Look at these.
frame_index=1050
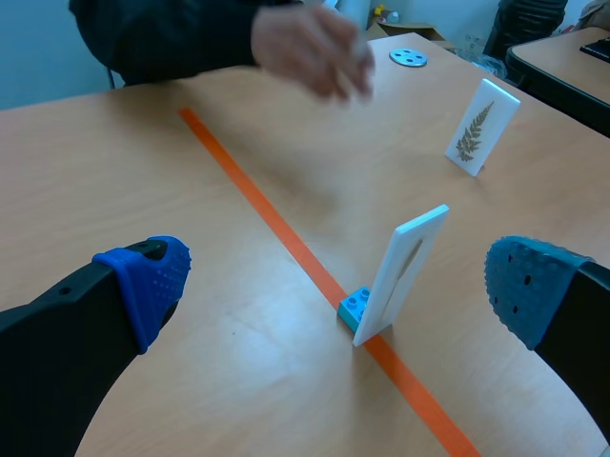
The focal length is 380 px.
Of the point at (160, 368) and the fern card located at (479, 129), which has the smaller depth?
the point at (160, 368)
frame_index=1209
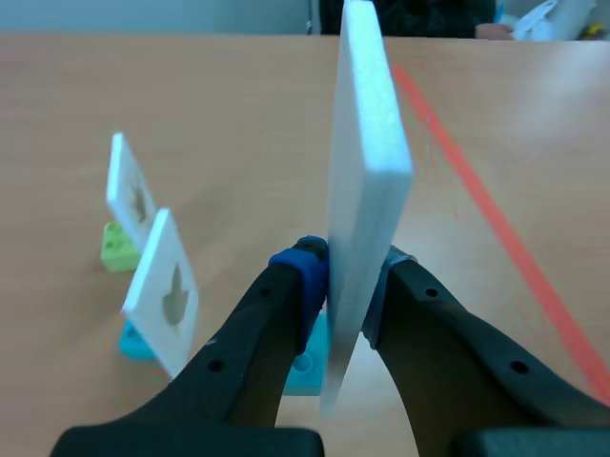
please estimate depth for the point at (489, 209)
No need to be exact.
35 centimeters
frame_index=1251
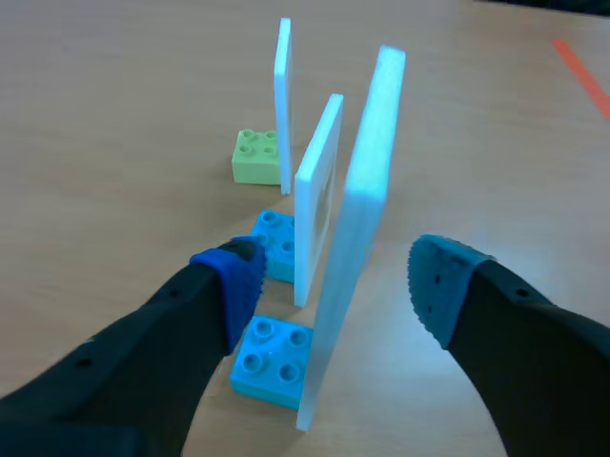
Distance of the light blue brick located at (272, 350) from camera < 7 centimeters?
no
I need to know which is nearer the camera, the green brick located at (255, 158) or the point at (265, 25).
the green brick located at (255, 158)
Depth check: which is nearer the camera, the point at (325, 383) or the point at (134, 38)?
the point at (325, 383)
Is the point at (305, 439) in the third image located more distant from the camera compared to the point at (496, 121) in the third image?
no
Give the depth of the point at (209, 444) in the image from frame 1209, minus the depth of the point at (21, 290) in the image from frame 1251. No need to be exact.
-15 centimeters
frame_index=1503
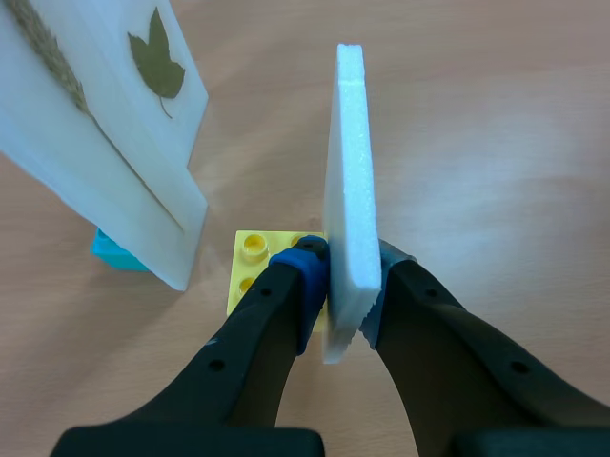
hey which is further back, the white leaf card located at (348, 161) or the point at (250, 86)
the point at (250, 86)
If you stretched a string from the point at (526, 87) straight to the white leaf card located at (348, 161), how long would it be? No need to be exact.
16 centimeters
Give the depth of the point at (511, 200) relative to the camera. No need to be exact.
17 centimeters
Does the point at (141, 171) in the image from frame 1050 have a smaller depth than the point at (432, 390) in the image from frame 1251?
no
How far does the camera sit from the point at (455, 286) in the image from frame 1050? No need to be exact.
39 centimeters
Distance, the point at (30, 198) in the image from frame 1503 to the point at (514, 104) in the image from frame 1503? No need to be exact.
26 centimeters
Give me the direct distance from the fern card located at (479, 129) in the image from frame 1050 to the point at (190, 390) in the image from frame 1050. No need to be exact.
45 centimeters
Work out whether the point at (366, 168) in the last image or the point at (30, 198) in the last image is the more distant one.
the point at (30, 198) in the last image
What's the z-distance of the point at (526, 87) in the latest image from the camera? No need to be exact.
20 centimeters
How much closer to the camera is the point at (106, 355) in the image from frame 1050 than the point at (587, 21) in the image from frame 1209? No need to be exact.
165 centimeters
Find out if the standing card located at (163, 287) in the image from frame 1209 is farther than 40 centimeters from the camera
no
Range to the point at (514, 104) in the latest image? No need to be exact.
20 centimeters
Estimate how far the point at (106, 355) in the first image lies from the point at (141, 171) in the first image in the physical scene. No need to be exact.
41 centimeters
